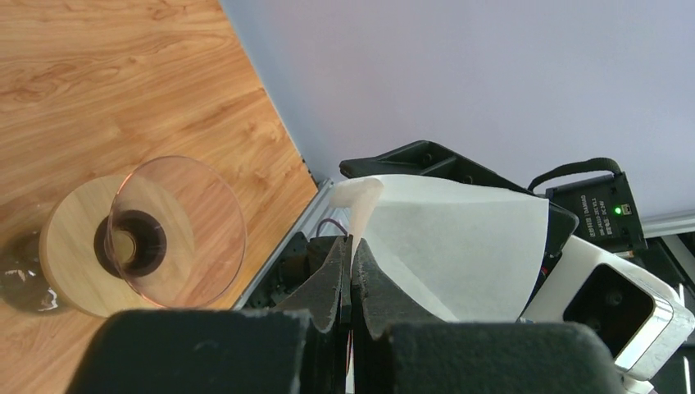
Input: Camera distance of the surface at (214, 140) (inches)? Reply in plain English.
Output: The estimated depth of the surface at (214, 140) from the camera is 23 in.
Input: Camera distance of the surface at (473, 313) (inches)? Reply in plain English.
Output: The estimated depth of the surface at (473, 313) from the camera is 6 in.
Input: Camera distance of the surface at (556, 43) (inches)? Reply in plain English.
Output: The estimated depth of the surface at (556, 43) from the camera is 24 in.
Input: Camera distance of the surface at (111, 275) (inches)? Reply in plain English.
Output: The estimated depth of the surface at (111, 275) from the camera is 11 in.
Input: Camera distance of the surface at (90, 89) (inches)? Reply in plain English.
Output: The estimated depth of the surface at (90, 89) from the camera is 17 in.
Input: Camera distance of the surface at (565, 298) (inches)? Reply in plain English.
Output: The estimated depth of the surface at (565, 298) from the camera is 8 in.
